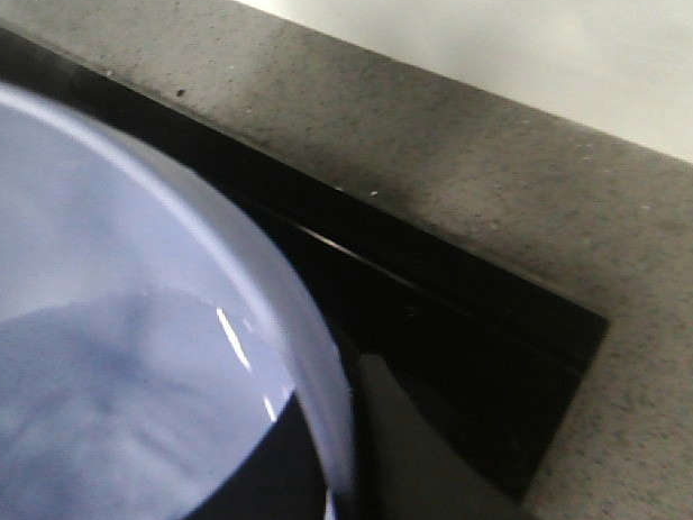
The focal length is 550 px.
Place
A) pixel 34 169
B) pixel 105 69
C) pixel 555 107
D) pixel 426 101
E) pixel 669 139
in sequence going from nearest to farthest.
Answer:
pixel 34 169 < pixel 669 139 < pixel 555 107 < pixel 426 101 < pixel 105 69

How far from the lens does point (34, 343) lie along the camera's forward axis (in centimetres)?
15.7

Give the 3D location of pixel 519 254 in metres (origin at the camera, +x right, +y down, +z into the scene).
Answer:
(0.102, -0.003, 0.325)

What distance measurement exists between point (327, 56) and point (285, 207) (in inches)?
4.84

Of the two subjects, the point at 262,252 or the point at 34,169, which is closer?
the point at 262,252

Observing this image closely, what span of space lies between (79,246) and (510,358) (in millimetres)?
233

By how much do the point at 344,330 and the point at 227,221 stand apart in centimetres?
25.3

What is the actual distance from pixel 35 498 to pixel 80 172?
0.314ft

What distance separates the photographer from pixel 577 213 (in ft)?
1.069

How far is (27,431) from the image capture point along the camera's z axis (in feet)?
0.525

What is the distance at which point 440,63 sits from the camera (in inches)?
14.39

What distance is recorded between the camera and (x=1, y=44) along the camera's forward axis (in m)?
0.490

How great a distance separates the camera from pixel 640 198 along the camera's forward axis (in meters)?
0.320

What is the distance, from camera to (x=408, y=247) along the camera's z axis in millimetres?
337

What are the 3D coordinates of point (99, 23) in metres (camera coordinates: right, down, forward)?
(-0.213, -0.204, 0.473)

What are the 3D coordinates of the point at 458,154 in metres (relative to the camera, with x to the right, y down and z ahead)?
(0.073, -0.068, 0.355)

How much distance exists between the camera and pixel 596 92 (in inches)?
12.27

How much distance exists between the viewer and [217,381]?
5.88 inches

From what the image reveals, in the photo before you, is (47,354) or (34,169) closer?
(34,169)

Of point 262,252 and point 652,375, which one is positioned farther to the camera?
point 652,375

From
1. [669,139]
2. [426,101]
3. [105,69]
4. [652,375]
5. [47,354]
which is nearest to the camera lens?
[47,354]

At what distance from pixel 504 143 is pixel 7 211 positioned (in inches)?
11.31
